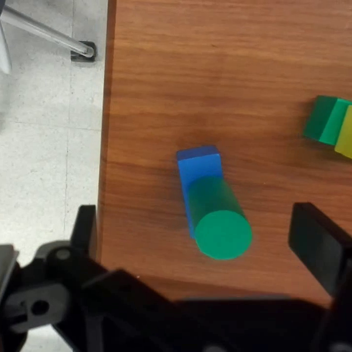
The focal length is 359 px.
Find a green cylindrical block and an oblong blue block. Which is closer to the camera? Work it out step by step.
Green cylindrical block: at (220, 220), depth ≈ 18.2 cm
Oblong blue block: at (201, 166), depth ≈ 23.8 cm
Depths: 18.2 < 23.8
Closer to the camera: green cylindrical block
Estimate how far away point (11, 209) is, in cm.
114.0
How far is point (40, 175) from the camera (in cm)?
110.5
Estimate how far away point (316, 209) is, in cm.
14.8
